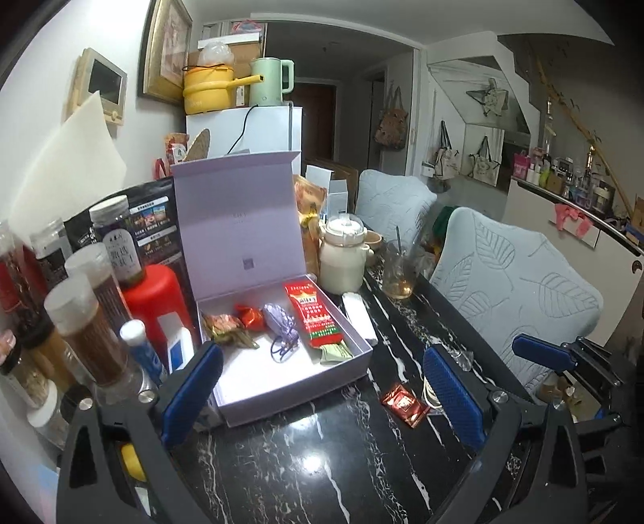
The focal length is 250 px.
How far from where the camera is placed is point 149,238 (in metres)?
0.33

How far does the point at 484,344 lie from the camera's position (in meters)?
0.40

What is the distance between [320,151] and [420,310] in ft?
12.46

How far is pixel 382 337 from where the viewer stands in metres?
0.43

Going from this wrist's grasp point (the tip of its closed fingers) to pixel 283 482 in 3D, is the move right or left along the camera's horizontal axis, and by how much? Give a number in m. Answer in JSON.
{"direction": "left", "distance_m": 0.044}

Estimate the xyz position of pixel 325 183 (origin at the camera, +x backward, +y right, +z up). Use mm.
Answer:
(-878, 17, 331)

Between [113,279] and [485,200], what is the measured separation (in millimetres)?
2551

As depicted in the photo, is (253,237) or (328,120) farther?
(328,120)

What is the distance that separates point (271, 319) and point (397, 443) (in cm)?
27.1

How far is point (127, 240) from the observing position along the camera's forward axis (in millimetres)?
240

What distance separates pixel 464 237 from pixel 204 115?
1052 millimetres

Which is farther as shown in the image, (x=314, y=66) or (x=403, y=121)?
(x=314, y=66)

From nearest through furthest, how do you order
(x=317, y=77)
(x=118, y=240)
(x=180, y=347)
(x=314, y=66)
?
(x=118, y=240) → (x=180, y=347) → (x=314, y=66) → (x=317, y=77)

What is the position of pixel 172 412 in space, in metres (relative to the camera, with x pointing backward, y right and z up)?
(-0.060, -0.048, -0.045)

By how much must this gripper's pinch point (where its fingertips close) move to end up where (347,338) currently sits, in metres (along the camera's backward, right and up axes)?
(-0.252, 0.043, -0.070)

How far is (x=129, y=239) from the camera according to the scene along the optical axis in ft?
0.80

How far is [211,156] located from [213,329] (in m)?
0.86

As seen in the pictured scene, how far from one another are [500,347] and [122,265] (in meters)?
0.68

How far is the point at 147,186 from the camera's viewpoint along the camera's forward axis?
0.32 meters

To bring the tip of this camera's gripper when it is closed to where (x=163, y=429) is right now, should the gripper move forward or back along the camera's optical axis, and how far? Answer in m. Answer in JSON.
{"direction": "back", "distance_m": 0.077}

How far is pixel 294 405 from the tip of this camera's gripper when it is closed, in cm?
22.9

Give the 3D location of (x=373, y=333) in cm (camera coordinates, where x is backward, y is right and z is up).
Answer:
(-41.2, 9.1, -10.4)

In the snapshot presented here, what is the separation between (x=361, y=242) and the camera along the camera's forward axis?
18.91 inches

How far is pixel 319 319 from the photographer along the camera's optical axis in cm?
39.9

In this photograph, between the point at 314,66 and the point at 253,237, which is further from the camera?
the point at 314,66

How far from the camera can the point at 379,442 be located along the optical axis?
25.8 cm

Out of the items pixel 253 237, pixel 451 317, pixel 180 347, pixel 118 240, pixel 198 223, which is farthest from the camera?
pixel 451 317
